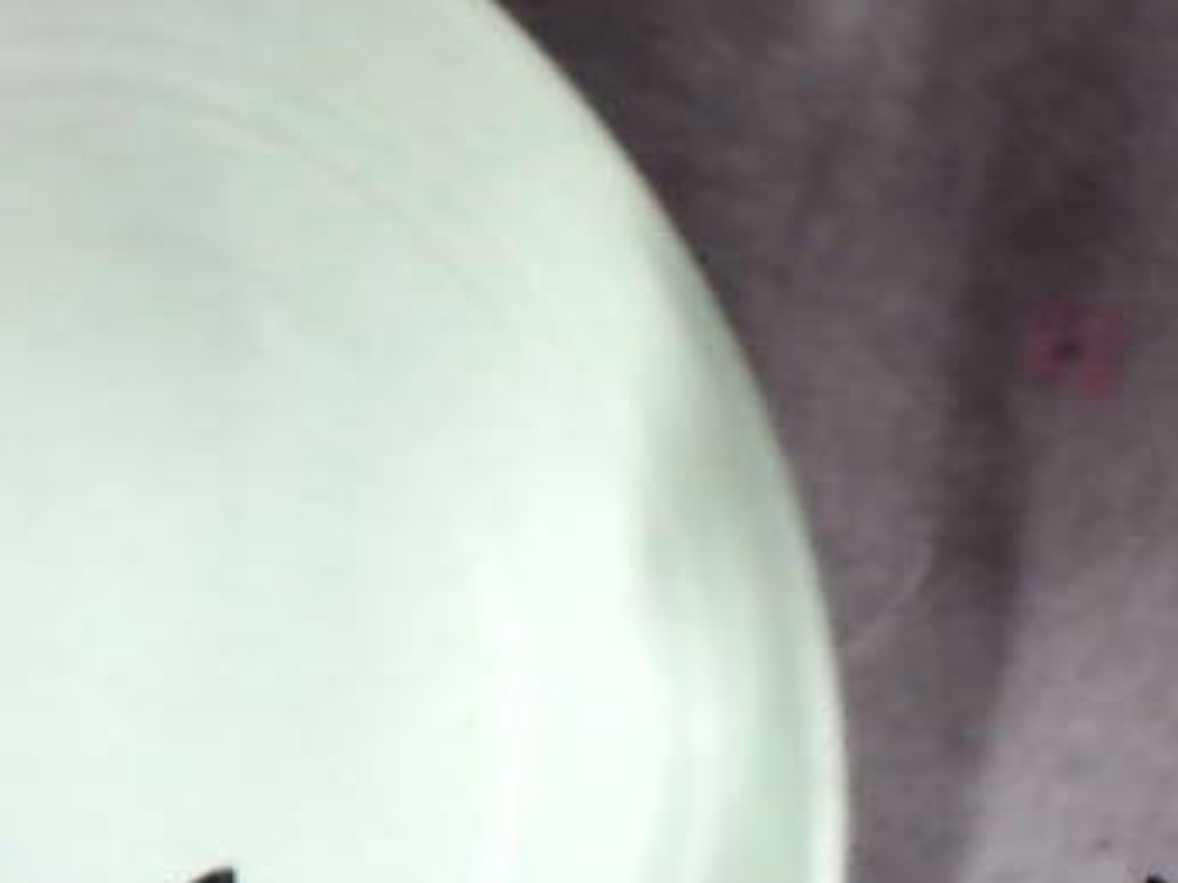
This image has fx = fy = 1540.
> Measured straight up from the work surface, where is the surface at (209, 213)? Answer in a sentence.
Measured up from the work surface, the surface at (209, 213) is at 0.0 in.
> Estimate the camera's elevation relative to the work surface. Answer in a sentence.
The camera is 6.4 in above the work surface.
